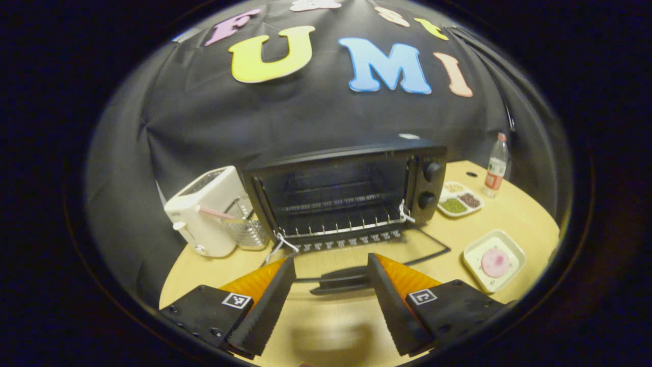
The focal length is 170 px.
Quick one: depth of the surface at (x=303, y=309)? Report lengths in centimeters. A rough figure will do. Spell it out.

eighteen centimetres

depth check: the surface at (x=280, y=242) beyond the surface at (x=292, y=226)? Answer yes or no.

no

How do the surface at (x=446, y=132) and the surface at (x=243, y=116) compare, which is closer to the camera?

the surface at (x=243, y=116)

